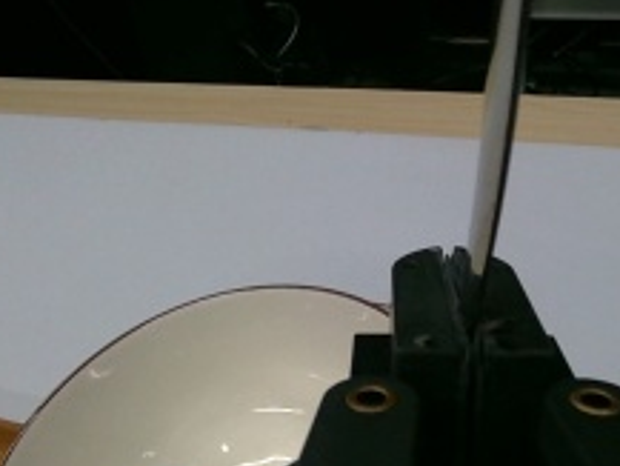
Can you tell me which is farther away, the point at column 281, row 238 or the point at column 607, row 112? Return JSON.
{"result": "point at column 607, row 112"}
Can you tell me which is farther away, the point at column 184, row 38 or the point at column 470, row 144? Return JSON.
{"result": "point at column 184, row 38"}
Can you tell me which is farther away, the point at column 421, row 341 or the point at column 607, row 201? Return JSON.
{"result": "point at column 607, row 201"}
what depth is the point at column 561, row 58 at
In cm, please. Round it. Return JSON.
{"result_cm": 182}
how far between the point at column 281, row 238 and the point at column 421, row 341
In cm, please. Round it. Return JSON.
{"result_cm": 25}
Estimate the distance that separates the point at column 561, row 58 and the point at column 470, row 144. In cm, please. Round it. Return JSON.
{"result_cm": 168}
